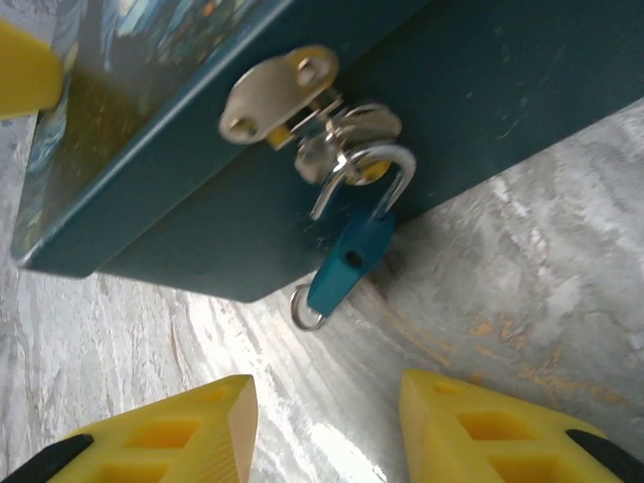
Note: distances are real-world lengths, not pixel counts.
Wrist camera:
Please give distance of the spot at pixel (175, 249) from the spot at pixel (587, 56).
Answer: 10.1 centimetres
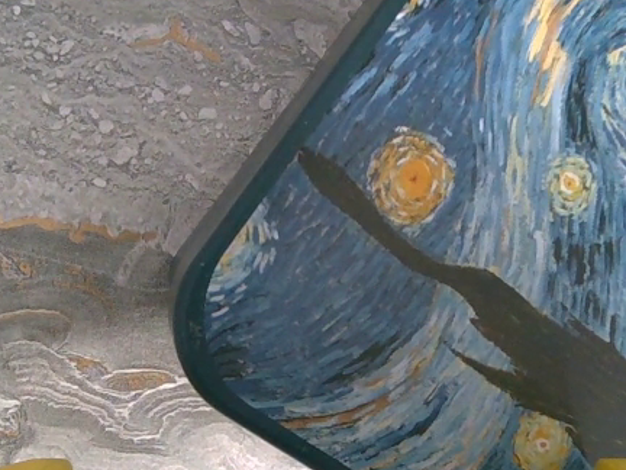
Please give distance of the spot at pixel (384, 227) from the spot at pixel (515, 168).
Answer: 2.3 centimetres
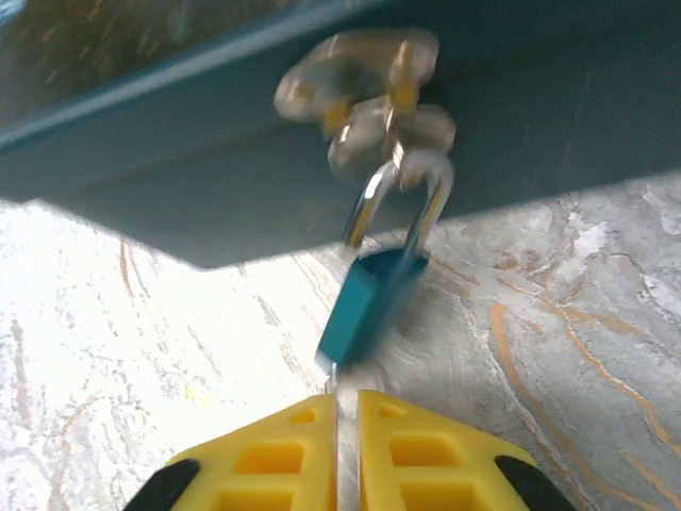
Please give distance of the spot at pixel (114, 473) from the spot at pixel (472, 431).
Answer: 11.5 centimetres
